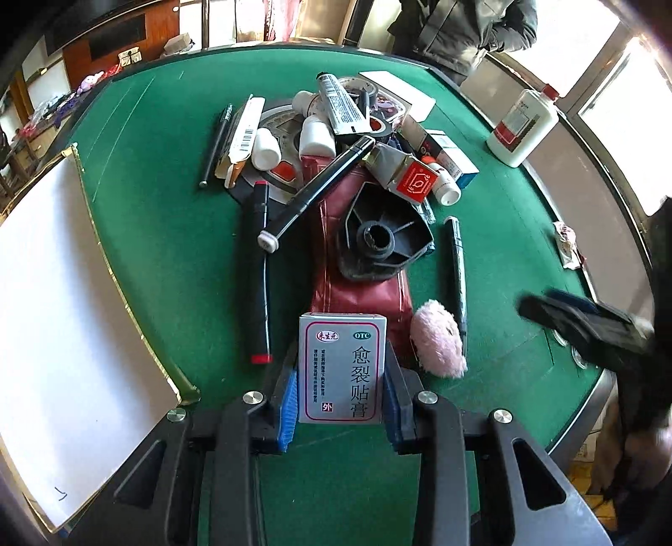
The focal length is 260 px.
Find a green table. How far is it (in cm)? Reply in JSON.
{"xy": [168, 235], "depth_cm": 17.8}
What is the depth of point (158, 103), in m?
0.241
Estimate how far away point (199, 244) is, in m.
0.182
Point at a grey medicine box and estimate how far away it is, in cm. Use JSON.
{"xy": [342, 368], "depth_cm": 9.6}
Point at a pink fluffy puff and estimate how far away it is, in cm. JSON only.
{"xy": [439, 342], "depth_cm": 15.3}
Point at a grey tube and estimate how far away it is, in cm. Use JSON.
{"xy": [340, 105], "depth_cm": 20.8}
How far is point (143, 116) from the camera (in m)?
0.226
